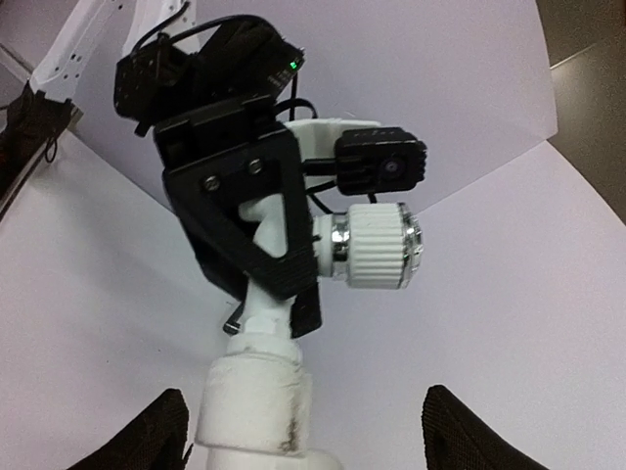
### Say how far the knob at 377,246 is from the fitting at 252,401.
a. 13.0 cm
b. 7.4 cm
c. 39.6 cm
d. 22.7 cm
b

### Say how far the spot at pixel 43,56 is from the spot at pixel 499,385.
a. 111.1 cm
b. 211.2 cm
a

### Say how far the spot at pixel 115,339 is from the spot at pixel 524,120.
a. 49.4 cm
b. 11.5 cm
c. 23.8 cm
d. 102.2 cm
d

### Say how far the spot at pixel 300,133 is from the spot at pixel 243,413.
a. 7.9 cm
b. 27.8 cm
c. 14.8 cm
c

